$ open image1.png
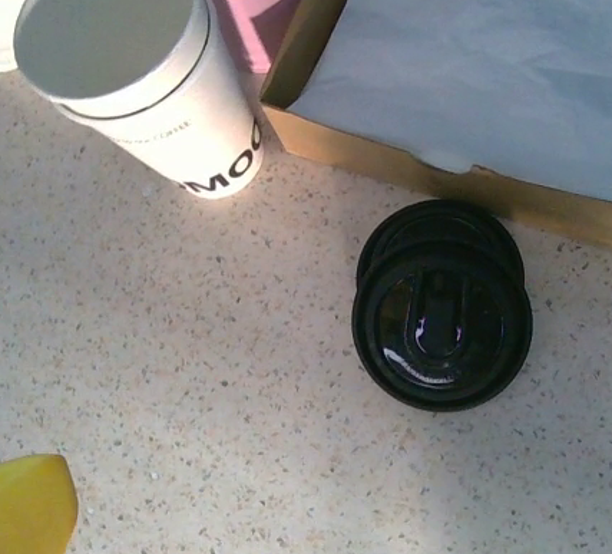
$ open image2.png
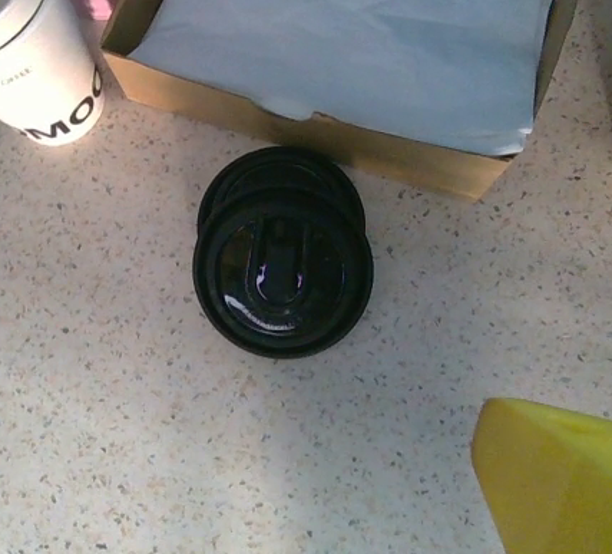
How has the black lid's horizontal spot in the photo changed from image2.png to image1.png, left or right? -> right
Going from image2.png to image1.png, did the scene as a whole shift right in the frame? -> yes
